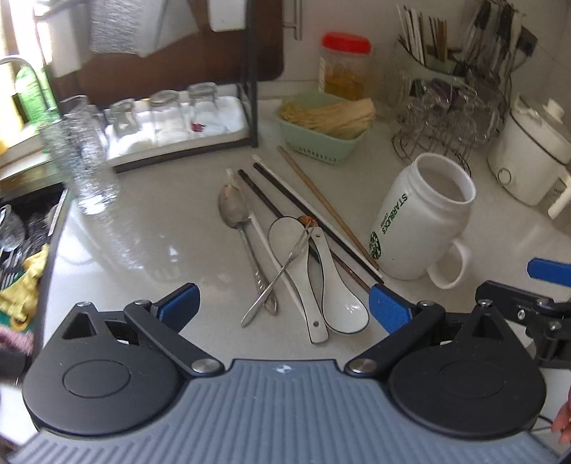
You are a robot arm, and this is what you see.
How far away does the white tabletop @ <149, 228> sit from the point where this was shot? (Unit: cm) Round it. 31 cm
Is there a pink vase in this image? no
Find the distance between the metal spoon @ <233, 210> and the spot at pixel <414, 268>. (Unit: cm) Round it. 23 cm
